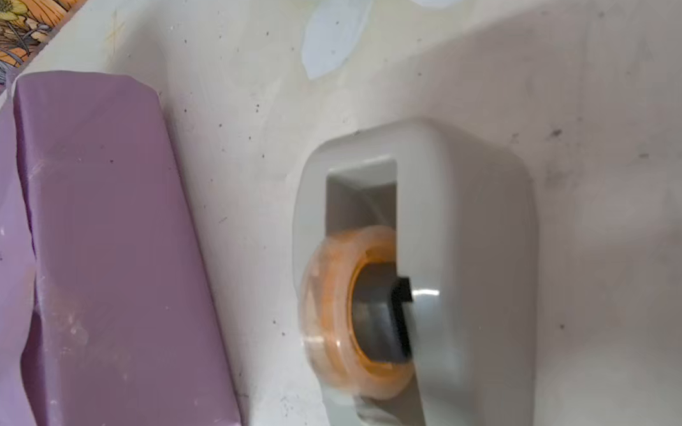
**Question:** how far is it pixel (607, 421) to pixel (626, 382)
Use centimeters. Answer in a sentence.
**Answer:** In the real scene, pixel (607, 421) and pixel (626, 382) are separated by 1.1 cm, point to point.

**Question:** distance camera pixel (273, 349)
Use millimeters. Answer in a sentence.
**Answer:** In camera coordinates, pixel (273, 349) has a depth of 196 mm.

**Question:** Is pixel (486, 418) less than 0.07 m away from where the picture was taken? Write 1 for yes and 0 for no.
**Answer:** 0

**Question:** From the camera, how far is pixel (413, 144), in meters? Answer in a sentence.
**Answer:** In this image, the depth of pixel (413, 144) is roughly 0.105 m.

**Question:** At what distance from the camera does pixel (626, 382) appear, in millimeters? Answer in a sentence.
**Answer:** The estimated depth of pixel (626, 382) from the camera is 111 mm.

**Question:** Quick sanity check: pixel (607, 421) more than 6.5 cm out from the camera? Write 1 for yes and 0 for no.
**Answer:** 1

